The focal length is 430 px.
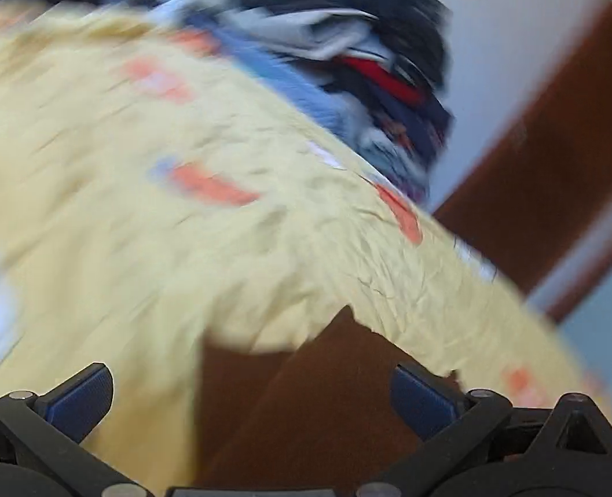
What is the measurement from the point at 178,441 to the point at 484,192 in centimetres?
254.8

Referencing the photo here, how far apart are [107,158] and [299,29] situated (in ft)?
5.289

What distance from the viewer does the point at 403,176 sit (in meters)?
2.065

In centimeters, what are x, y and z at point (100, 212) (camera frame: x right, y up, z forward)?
(-11.7, 2.2, 22.9)

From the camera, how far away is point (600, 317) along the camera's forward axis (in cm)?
131.5

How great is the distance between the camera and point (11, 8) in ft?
1.049

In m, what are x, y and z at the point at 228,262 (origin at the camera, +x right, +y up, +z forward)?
(-0.049, -0.009, 0.275)

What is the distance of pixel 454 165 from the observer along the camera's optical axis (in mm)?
2409

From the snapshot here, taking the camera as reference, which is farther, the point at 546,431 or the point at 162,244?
the point at 162,244

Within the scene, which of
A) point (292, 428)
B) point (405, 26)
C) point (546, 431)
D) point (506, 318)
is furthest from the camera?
point (405, 26)

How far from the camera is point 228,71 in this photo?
2.072 feet

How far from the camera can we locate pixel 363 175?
67.9 centimetres

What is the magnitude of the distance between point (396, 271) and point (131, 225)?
304 mm

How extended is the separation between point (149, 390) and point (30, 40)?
34.5 centimetres

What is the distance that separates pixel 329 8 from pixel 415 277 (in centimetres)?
165.0

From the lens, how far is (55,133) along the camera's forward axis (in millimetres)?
250

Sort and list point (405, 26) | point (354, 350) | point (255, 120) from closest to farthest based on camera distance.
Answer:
point (354, 350)
point (255, 120)
point (405, 26)

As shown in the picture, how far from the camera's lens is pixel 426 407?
0.362 feet

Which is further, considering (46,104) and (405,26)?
(405,26)

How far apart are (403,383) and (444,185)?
2.513 meters

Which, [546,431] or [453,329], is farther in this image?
[453,329]

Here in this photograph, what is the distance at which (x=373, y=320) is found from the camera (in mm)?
347

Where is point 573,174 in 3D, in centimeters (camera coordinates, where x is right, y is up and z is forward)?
(164.0, 45.6, 226.1)
